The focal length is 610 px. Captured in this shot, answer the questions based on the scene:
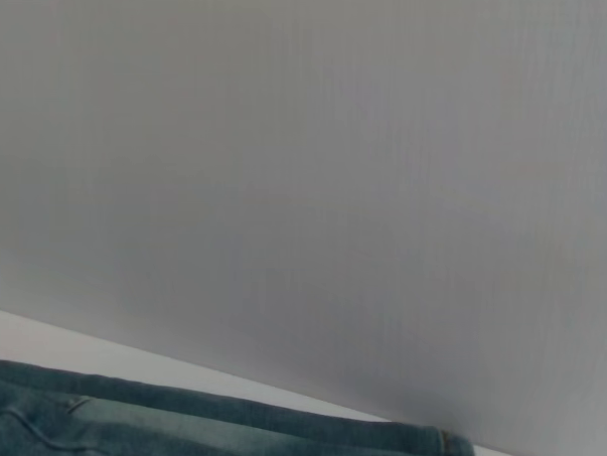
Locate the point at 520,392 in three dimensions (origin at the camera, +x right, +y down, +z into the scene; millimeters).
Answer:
(116, 88, 325)

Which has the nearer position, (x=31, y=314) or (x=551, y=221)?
(x=551, y=221)

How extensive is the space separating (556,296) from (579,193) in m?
0.054

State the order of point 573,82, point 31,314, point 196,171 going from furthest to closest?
1. point 31,314
2. point 196,171
3. point 573,82

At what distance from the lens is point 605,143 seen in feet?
0.842

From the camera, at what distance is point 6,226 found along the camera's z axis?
44.1 cm

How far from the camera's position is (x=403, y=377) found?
1.157 ft

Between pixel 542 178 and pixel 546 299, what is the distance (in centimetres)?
6.3

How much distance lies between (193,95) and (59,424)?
0.201m

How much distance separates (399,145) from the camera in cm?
29.3

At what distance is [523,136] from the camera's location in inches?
10.57

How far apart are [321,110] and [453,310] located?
0.125 meters

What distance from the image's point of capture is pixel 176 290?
0.397 meters

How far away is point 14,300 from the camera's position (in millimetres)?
473

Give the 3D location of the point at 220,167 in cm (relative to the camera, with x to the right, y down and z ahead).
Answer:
(-4.6, -3.4, 34.2)

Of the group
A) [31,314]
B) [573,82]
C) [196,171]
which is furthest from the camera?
[31,314]

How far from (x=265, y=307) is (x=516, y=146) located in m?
0.177

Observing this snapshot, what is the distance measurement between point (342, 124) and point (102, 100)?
14.8cm

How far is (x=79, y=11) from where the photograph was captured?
0.338 m

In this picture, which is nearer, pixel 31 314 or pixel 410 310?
pixel 410 310

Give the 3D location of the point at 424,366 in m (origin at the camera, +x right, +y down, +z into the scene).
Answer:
(0.068, 0.079, 0.343)

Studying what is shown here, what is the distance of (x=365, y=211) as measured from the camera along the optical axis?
12.43 inches

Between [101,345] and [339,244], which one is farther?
[101,345]
